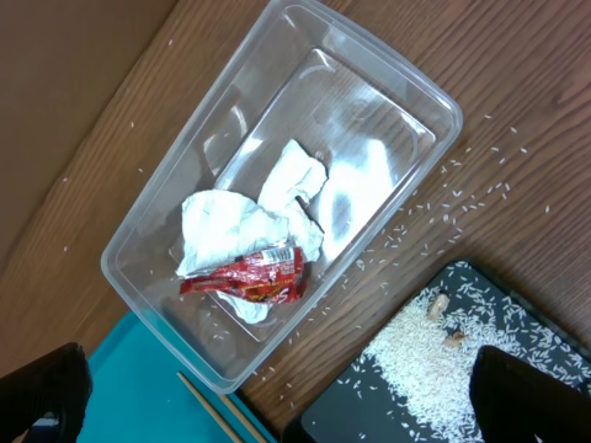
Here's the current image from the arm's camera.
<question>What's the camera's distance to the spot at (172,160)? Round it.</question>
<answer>From the lens, the spot at (172,160) is about 36 cm away.</answer>
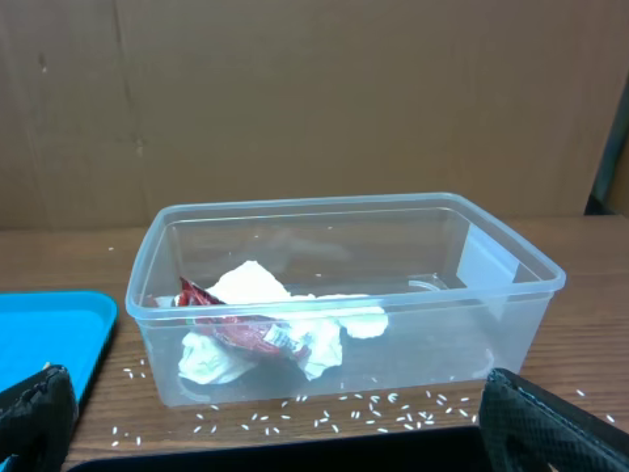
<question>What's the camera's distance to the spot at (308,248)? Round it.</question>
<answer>From the lens, the spot at (308,248) is about 47 cm away.</answer>
